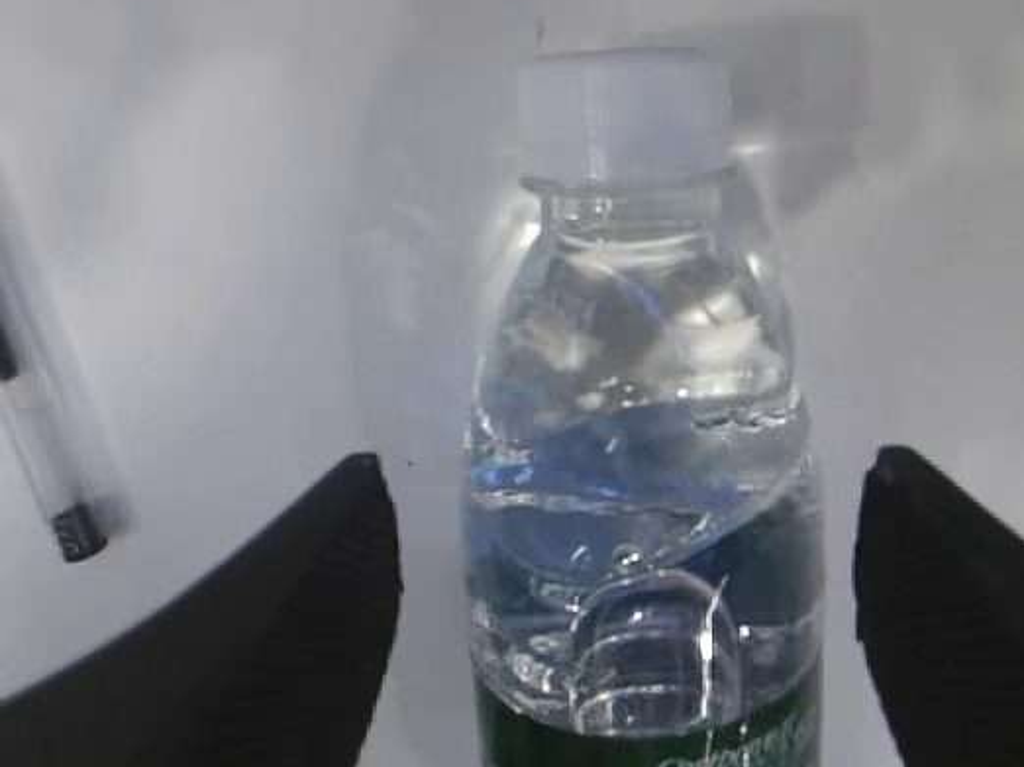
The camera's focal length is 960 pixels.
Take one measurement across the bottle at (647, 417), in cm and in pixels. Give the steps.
Actual span ≈ 6.6 cm
Opposite edges: (471, 417), (807, 417)
Span in pixels = 807 − 471 = 336 px
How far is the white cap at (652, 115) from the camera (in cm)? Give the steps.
Actual span ≈ 3.8 cm
Opposite edges: (521, 119), (730, 114)
Span in pixels = √((730 − 521)² + (119 − 114)²) = 209 px
Depth = focal length × actual span ÷ span in pixels = 960 × 3.8 ÷ 209 = 17.5 cm
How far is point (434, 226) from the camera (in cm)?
17.7
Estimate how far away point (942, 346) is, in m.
0.190
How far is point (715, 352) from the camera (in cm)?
18.7
